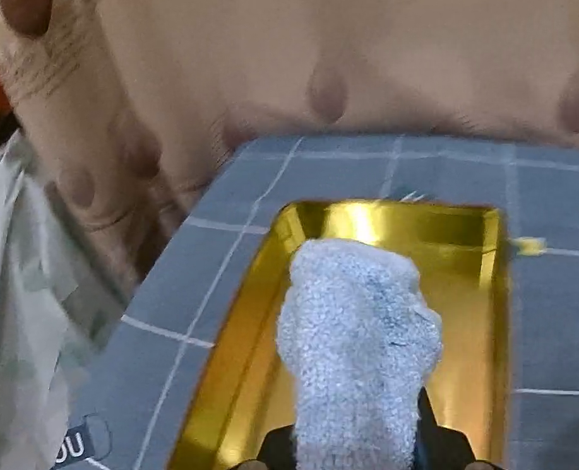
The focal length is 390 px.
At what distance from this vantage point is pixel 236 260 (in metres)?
0.35

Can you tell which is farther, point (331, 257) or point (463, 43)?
point (463, 43)

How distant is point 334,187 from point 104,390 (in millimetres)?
287

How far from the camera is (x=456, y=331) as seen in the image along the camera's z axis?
238 mm

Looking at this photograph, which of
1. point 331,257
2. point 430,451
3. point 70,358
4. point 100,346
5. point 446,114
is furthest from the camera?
point 100,346

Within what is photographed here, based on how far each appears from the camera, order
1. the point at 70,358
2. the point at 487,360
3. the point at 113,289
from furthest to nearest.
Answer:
the point at 113,289, the point at 70,358, the point at 487,360

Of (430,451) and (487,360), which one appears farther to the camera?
(487,360)

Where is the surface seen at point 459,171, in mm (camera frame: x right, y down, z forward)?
(165, -67, 355)

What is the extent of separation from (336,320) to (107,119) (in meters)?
0.56

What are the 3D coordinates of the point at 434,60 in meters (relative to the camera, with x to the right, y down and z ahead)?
(0.136, -0.181, 0.345)

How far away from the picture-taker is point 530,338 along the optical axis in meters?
0.21

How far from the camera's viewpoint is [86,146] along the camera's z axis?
50.0cm

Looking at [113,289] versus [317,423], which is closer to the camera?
[317,423]

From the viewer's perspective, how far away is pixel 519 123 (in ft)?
1.16

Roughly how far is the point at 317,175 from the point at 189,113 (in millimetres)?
207

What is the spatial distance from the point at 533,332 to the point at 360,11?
1.070ft

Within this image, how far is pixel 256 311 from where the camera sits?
270 millimetres

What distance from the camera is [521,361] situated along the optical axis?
0.21 meters

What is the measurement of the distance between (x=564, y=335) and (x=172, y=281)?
32.7cm

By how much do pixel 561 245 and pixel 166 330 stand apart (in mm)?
337

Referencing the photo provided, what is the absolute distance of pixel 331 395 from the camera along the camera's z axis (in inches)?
3.58

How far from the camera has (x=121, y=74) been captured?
1.364 ft

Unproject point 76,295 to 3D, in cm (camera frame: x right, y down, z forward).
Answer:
(-39.3, 9.3, 62.6)
